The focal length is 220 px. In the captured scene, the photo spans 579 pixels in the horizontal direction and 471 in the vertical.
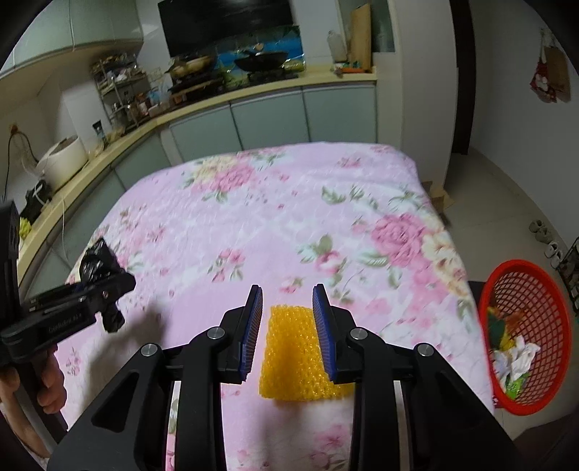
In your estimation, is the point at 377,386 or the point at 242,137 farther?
the point at 242,137

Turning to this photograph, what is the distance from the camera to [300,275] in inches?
8.77

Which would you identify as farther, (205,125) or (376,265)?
(205,125)

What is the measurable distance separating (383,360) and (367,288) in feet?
0.465

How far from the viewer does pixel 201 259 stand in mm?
263

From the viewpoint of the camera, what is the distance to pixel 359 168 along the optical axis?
342 millimetres

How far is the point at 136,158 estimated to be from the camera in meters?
0.809

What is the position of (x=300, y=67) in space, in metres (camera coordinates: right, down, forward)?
(0.092, -1.171, 1.203)

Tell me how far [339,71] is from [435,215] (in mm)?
1004

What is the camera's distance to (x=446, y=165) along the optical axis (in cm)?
89.8

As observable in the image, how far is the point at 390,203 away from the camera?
0.270 m

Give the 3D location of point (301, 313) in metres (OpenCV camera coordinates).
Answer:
(0.011, 0.059, 0.167)

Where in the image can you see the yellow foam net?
[293,359]

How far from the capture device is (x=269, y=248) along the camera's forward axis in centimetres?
25.6

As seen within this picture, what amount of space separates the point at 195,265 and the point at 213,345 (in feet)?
0.678

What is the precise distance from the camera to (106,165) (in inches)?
23.98

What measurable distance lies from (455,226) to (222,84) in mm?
1701

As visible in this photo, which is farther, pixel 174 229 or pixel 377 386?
pixel 174 229
